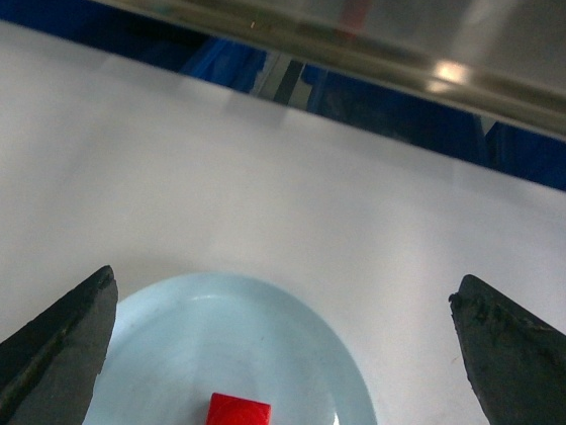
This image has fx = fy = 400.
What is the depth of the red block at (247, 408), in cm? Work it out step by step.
Physical size ≈ 2.9 cm
Endpoints: (209, 408), (270, 408)
Size in pixels = 270 - 209 = 61 px
Depth = focal length × physical size / size in pixels = 400 × 2.9 / 61 = 19.0 cm
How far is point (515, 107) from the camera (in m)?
0.284
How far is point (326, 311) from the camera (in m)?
0.277
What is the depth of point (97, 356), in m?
0.088
